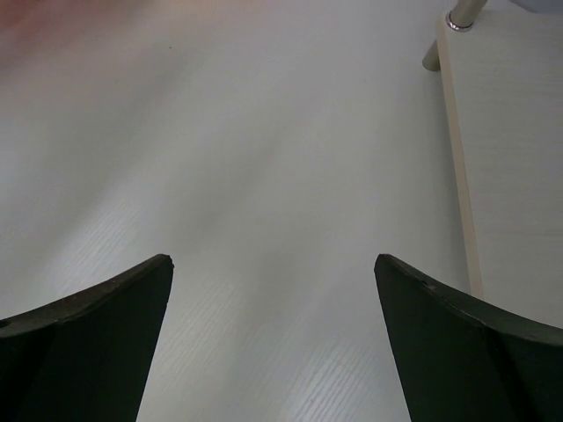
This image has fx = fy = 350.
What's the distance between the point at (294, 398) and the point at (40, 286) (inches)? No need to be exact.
10 inches

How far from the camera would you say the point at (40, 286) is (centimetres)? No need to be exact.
33 centimetres

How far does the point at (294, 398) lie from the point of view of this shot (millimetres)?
310 millimetres

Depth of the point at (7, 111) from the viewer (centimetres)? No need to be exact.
38 centimetres

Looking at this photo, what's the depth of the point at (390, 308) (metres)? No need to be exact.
0.13 metres

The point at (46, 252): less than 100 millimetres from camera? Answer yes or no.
no

